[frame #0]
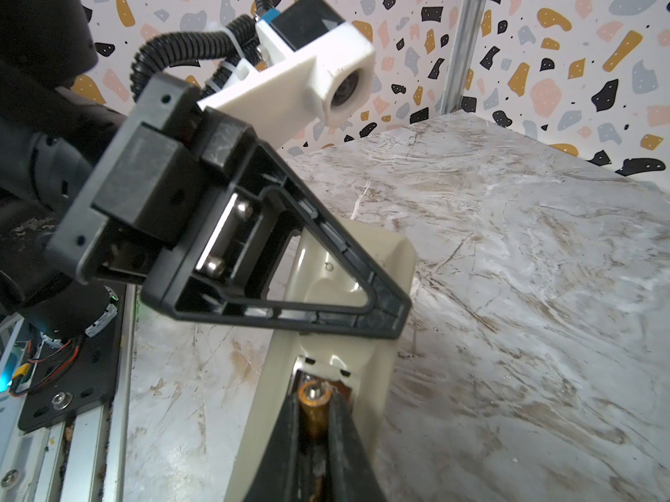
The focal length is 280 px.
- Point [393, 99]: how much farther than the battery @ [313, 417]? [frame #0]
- 59.0 centimeters.
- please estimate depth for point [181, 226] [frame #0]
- 9.1 centimeters.
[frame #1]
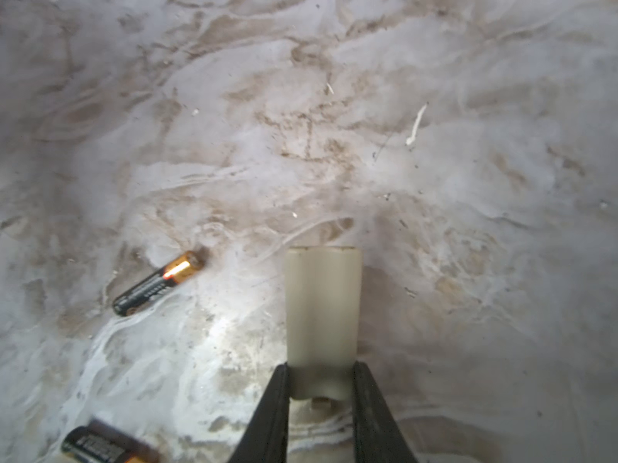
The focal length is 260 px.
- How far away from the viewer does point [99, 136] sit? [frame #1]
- 15.3 centimeters.
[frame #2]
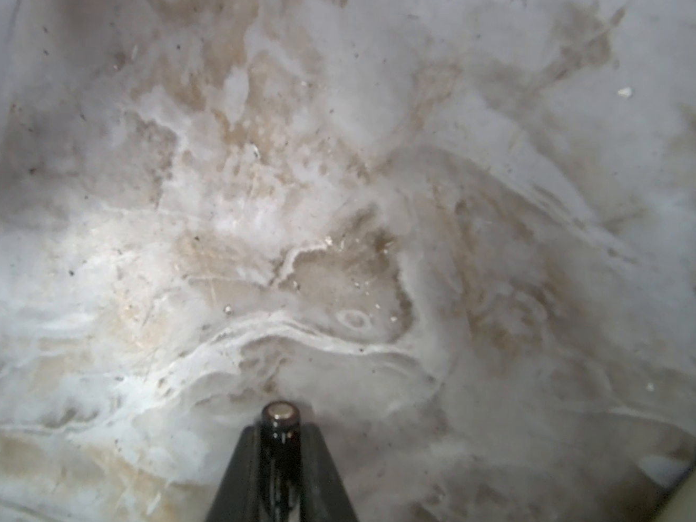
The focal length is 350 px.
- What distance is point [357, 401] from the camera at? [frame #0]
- 10.1 centimeters.
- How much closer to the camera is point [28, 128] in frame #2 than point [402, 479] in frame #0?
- 12.7 centimeters.
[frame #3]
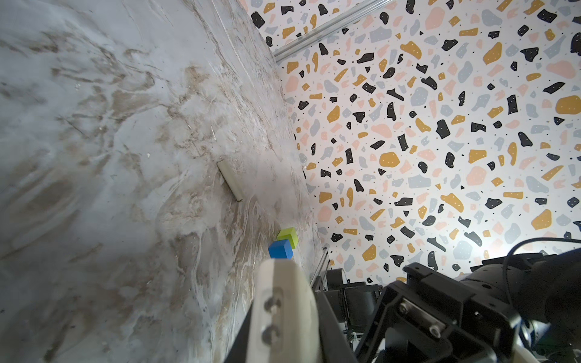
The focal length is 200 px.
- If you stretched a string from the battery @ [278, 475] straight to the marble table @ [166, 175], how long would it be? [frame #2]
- 7.7 centimeters.
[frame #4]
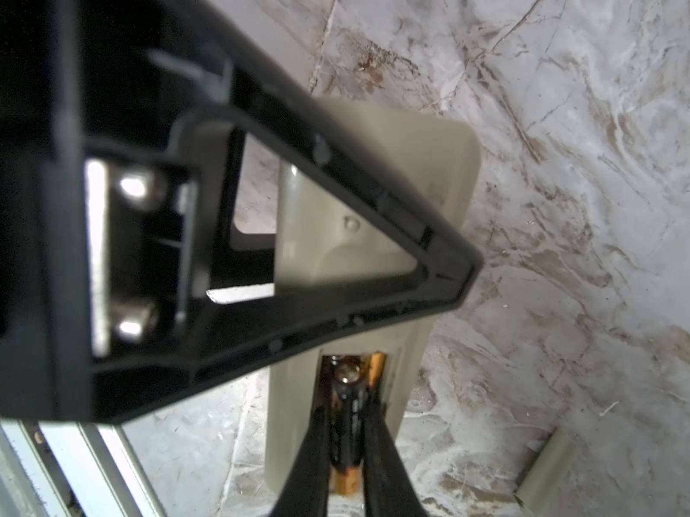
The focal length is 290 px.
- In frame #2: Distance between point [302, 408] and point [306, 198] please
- 5.4 centimeters.
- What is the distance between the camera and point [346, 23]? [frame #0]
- 12.9 centimeters.
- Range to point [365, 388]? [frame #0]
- 10.3 centimeters.
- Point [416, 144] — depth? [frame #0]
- 57.3 centimeters.
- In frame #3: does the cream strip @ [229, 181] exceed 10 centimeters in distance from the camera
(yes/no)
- Yes.
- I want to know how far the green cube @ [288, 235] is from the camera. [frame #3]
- 37.8 centimeters.
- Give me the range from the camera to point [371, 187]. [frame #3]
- 74.2 centimeters.
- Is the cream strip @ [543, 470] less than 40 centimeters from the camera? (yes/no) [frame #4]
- Yes.
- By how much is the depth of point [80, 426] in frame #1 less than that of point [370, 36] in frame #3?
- 58.7 centimeters.
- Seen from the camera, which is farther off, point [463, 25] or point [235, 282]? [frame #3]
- Point [463, 25].
